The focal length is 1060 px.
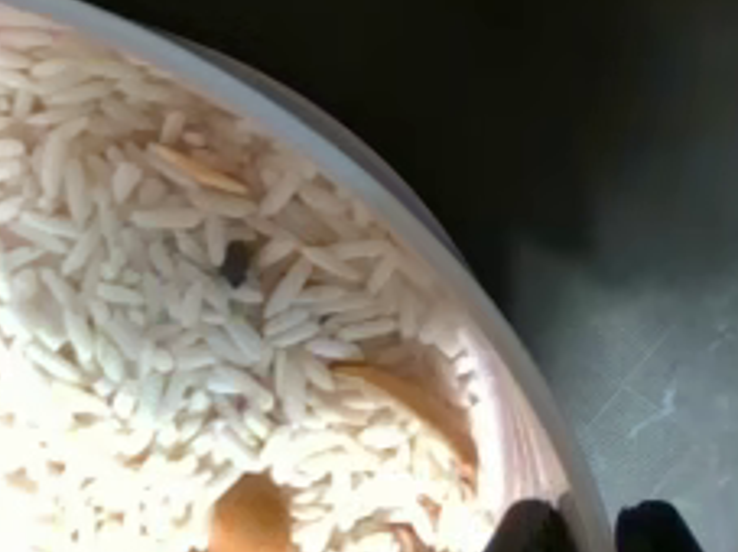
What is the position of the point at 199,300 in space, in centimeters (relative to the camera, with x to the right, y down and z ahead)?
(-1.7, 0.2, 11.8)

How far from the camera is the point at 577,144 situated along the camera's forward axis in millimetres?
112

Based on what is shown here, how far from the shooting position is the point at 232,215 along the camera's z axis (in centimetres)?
11.5

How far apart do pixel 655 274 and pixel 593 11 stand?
0.100 ft

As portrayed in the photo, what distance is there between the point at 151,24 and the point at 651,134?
53mm

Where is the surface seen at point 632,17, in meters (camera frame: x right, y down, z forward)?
(0.027, -0.027, 0.106)

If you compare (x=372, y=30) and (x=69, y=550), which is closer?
(x=372, y=30)

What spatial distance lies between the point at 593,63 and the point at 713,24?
0.52 inches

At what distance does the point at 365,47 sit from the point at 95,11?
0.086ft

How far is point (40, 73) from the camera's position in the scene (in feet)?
0.37

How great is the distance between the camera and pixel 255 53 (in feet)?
0.37

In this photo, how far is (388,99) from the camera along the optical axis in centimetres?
11.2

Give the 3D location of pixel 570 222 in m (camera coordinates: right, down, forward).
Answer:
(0.022, -0.006, 0.115)

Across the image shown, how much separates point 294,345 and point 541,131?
0.04m

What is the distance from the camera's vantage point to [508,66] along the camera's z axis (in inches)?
4.30

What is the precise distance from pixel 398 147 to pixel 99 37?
3.1 cm

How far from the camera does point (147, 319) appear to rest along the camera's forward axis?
0.391ft

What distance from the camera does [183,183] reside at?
0.11 meters

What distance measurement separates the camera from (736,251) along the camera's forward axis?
0.374 feet
